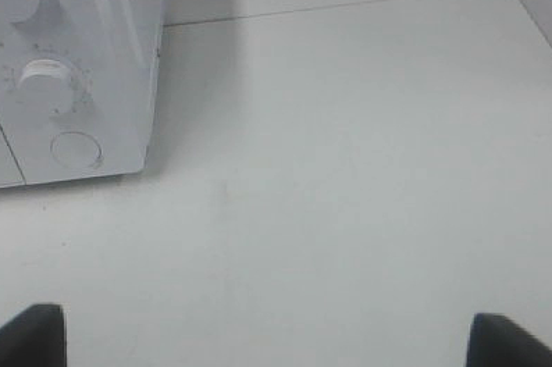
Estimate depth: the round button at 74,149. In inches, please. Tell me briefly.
The camera is separated from the round button at 74,149 by 20.1 in.
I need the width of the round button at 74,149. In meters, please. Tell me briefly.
Side to side, the width of the round button at 74,149 is about 0.035 m.
